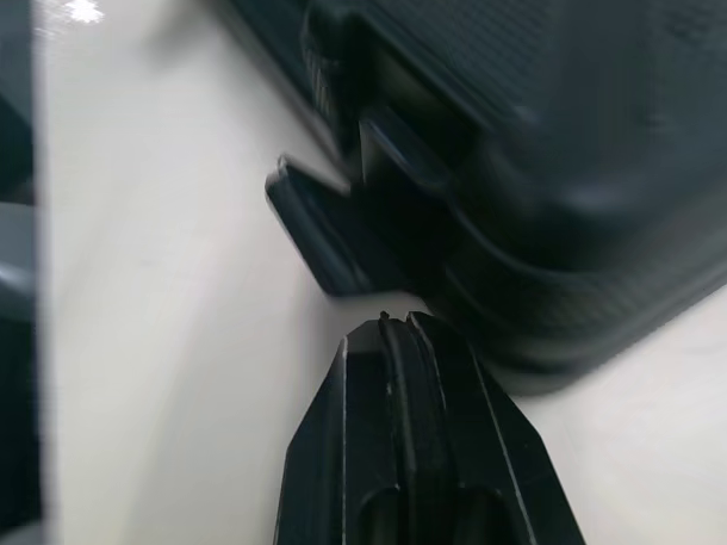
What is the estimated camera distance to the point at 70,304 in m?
0.129

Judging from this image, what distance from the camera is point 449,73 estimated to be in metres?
0.064

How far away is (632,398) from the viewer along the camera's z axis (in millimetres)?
83

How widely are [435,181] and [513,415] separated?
0.035 metres

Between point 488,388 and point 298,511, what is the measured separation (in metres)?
0.030

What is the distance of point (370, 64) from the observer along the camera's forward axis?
0.075m

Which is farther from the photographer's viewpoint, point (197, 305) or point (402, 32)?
point (197, 305)

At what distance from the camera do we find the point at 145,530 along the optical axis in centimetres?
9.6

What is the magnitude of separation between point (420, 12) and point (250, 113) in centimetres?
9.6

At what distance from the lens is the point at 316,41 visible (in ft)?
0.251

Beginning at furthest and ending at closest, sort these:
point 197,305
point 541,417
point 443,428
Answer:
point 197,305 > point 541,417 > point 443,428

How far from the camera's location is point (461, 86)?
6.2cm

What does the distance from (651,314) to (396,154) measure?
0.167 ft

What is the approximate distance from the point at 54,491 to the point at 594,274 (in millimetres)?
119

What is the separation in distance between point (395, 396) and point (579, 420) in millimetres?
41

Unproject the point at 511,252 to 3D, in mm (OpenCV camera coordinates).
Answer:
(19, -3, 61)

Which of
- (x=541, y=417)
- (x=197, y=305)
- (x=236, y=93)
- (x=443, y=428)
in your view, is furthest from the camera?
(x=236, y=93)

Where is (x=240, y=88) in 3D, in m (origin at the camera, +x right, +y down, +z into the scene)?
(-0.043, -0.064, 0.163)

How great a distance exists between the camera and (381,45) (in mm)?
70

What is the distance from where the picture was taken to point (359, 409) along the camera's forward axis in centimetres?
6.3

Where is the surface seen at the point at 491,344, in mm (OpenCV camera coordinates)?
(22, 12, 80)

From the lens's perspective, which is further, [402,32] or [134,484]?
[134,484]

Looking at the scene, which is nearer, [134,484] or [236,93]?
[134,484]
